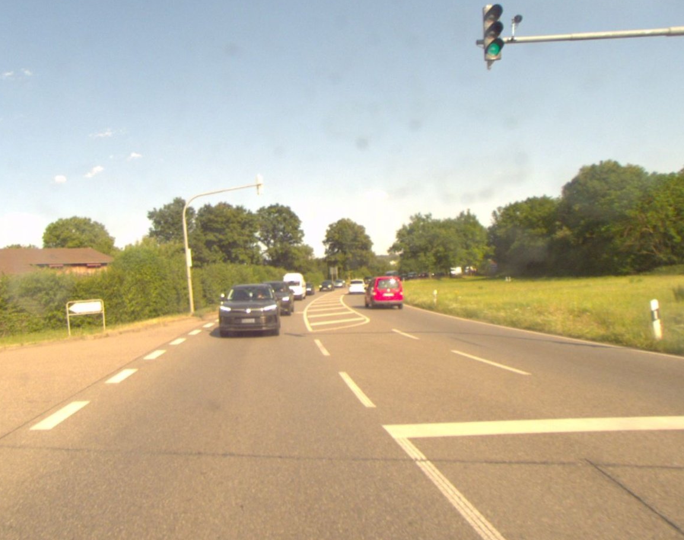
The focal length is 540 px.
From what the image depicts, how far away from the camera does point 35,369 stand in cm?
1142

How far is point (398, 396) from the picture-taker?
7.99 metres

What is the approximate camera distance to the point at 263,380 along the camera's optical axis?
9371mm

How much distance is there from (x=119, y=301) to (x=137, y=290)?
1.27 meters

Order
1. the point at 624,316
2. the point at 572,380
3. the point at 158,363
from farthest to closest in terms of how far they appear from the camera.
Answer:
1. the point at 624,316
2. the point at 158,363
3. the point at 572,380

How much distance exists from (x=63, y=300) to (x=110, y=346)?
731 centimetres

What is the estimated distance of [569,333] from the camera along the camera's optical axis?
1629 cm

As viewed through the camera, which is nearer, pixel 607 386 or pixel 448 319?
pixel 607 386

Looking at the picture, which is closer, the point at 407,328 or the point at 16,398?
the point at 16,398

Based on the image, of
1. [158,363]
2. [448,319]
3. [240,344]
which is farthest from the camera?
[448,319]

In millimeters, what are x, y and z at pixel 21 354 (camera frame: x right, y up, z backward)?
(-10411, -2711, -15719)

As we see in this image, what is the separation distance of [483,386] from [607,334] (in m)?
8.50

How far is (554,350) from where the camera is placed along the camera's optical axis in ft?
44.6

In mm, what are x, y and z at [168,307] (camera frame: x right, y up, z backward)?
(-8834, -1900, -25734)

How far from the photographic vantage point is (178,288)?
28552mm

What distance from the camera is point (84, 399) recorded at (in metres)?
7.83

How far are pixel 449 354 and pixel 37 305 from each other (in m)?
17.1

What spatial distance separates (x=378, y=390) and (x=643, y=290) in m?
19.8

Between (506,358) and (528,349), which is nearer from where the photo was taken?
(506,358)

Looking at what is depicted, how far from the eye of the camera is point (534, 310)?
21.1 metres

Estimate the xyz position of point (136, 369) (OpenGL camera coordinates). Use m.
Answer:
(-4.35, -2.08, -10.58)

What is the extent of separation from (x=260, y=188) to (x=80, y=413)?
20.0 m

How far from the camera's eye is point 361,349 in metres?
13.6
